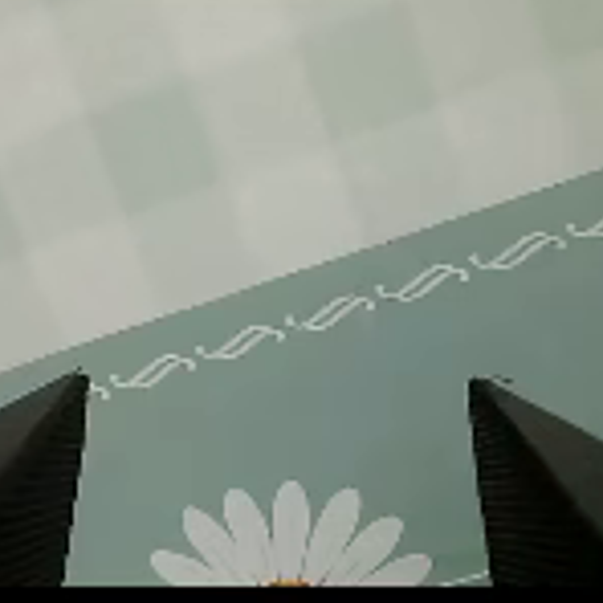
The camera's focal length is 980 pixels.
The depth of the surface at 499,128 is 33 centimeters.
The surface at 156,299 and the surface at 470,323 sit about 11 centimeters from each other.
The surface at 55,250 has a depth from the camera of 35 centimeters.
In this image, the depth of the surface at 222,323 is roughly 36 centimeters.
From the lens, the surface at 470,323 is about 35 centimeters away.
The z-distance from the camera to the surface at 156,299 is 36 centimeters.
